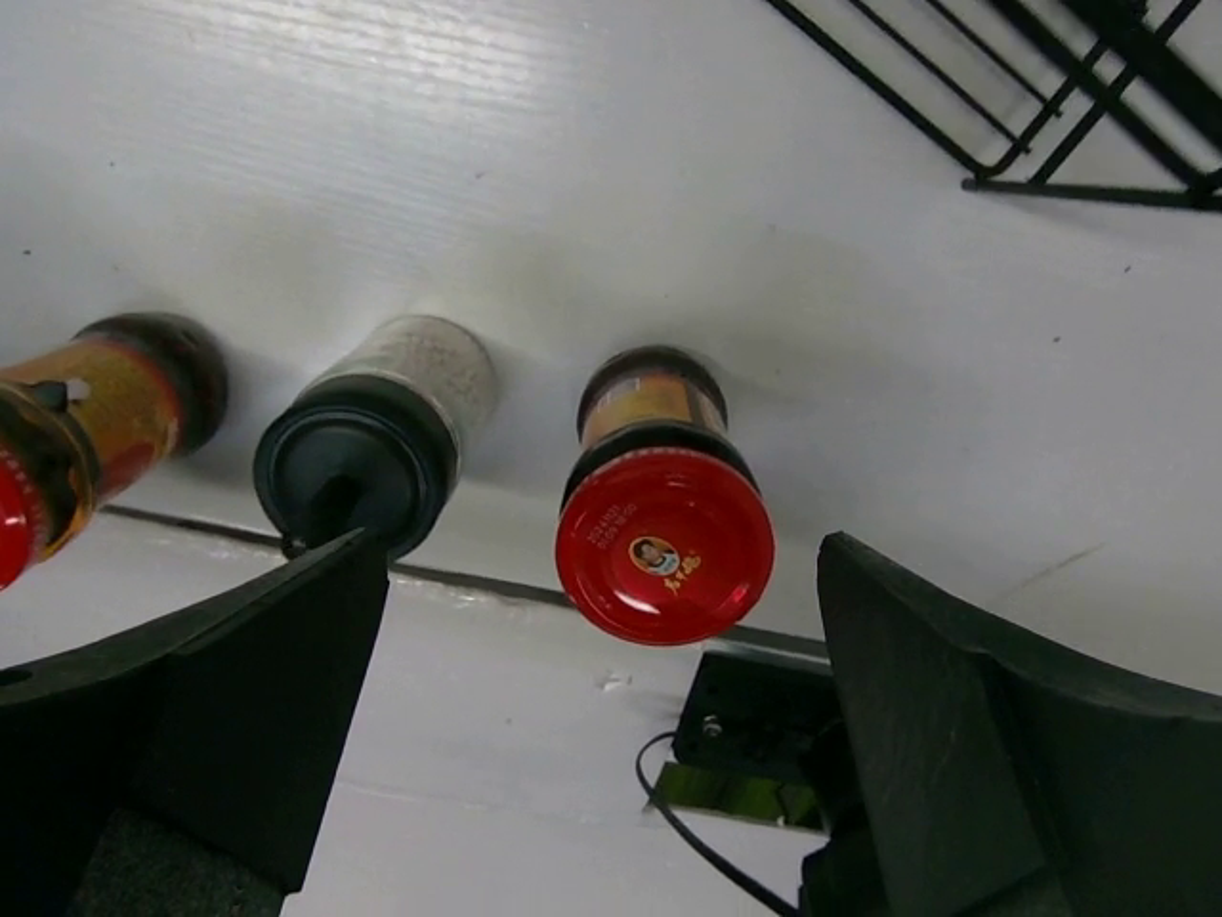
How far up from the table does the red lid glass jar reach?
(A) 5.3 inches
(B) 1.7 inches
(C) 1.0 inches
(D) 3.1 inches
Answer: A
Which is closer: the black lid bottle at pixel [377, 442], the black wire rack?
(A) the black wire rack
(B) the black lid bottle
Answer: B
